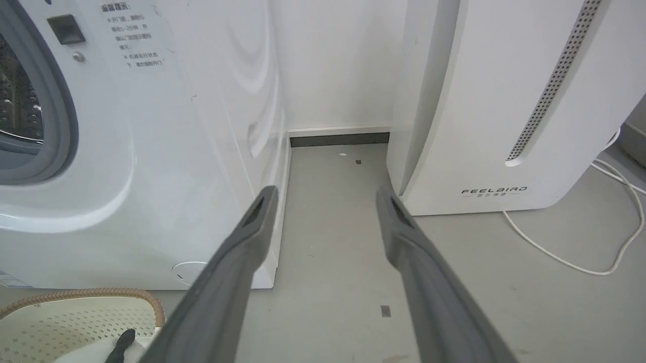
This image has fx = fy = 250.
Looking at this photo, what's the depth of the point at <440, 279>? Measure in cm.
7.0

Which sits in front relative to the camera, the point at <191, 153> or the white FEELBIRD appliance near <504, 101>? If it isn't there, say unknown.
point at <191, 153>

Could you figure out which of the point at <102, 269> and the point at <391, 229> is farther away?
point at <102, 269>

